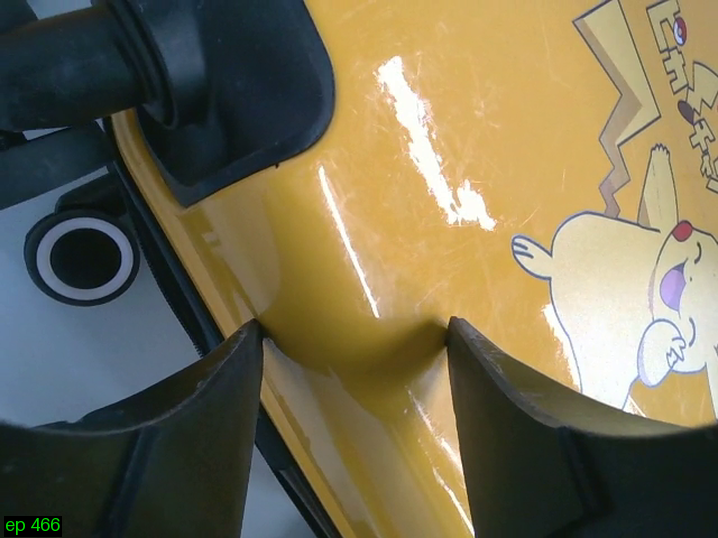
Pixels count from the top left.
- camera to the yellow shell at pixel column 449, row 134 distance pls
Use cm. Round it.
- That's 15 centimetres.
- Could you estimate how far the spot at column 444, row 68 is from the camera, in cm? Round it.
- Maybe 15 centimetres.
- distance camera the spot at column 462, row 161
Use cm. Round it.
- Its depth is about 15 centimetres.
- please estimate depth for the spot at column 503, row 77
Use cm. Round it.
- I'd say 16 centimetres.
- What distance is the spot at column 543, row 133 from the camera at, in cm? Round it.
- It's roughly 18 centimetres from the lens.
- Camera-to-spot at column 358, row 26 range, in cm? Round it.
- About 13 centimetres from the camera.
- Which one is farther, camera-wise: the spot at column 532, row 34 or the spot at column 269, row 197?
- The more distant is the spot at column 532, row 34.
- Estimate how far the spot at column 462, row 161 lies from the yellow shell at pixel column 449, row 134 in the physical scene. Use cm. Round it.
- That's roughly 1 centimetre.
